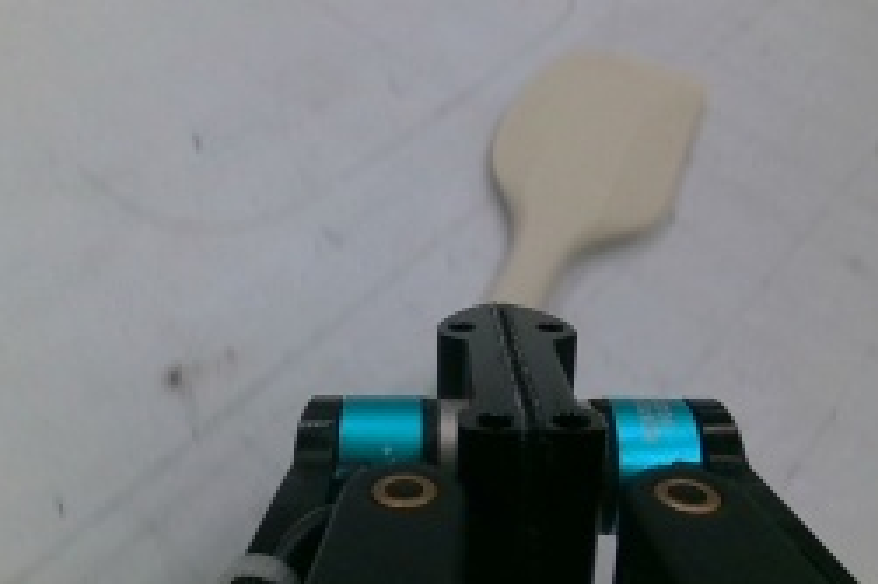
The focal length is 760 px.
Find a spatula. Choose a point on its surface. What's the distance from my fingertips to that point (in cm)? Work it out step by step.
Where the fingertips would meet: pixel (492, 386), depth ≈ 11.4 cm
Spatula: pixel (599, 124), depth ≈ 18.0 cm
Ahead = object depth - fingertip depth = 18.0 - 11.4 = 6.6 cm
Right of the fingertips ≈ 3.1 cm
Down from the fingertips ≈ -5.8 cm
Distance = √(ahead² + right² + down²) = √(6.6² + 3.1² + (-5.8)²) = 9.3 cm
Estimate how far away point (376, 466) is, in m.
0.071
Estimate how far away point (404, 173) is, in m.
0.164
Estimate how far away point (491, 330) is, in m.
0.092
